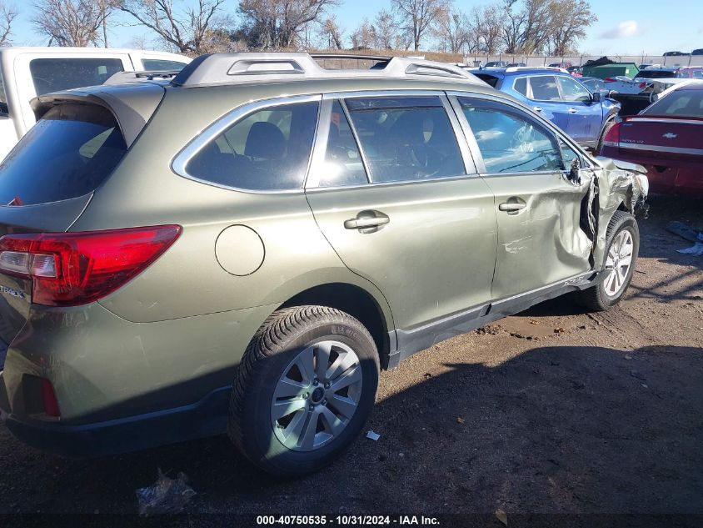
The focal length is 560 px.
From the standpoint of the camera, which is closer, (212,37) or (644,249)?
(644,249)

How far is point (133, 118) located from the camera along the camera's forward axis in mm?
2374

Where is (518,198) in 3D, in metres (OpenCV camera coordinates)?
(1.06, -0.41, 3.57)

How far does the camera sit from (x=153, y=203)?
7.42 ft

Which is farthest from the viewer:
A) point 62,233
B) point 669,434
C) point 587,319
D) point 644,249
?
point 644,249

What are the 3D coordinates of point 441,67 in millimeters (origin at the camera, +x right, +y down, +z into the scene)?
(591, -1279, 3673)

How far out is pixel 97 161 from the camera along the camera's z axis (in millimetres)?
2366

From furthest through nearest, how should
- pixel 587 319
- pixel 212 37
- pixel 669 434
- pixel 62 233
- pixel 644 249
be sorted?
pixel 212 37 → pixel 644 249 → pixel 587 319 → pixel 669 434 → pixel 62 233

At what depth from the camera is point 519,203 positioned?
357 centimetres

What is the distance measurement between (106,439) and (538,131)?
3.39m

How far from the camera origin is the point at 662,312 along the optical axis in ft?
16.2

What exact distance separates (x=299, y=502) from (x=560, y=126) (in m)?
10.4

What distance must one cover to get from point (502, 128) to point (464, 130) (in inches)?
18.4

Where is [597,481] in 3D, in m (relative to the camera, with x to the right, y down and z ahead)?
(1.22, 1.08, 2.79)

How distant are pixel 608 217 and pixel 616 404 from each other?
168cm

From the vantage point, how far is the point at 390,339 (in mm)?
3056

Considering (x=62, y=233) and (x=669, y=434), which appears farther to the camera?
(x=669, y=434)

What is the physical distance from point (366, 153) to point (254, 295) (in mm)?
1052

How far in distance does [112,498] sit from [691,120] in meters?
7.91

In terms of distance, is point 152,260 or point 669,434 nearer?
point 152,260

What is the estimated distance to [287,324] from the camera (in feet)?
8.37

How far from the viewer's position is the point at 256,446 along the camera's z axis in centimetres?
253

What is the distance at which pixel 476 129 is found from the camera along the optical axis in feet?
11.8
